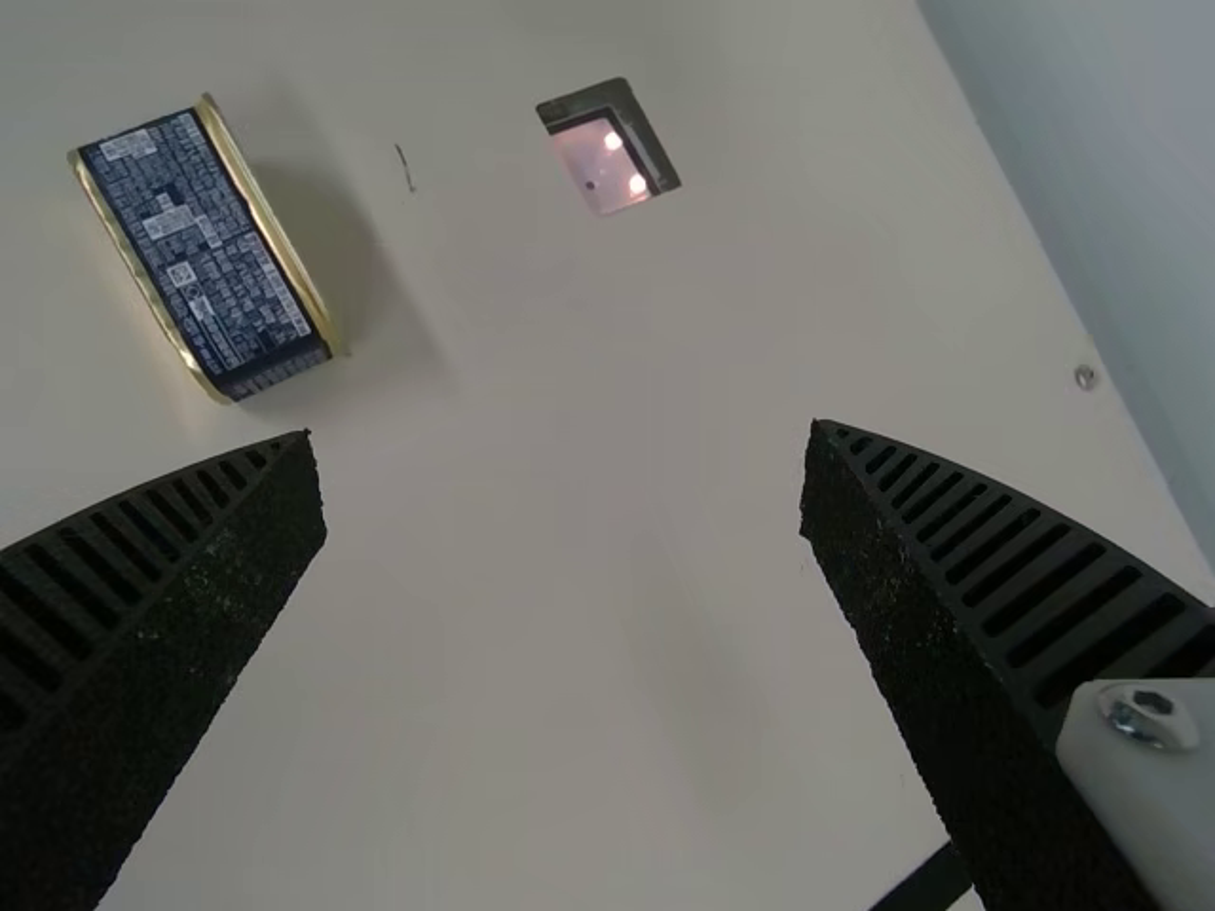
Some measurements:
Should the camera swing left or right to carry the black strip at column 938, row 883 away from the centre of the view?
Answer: Left.
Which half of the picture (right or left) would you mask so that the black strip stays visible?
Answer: Left.
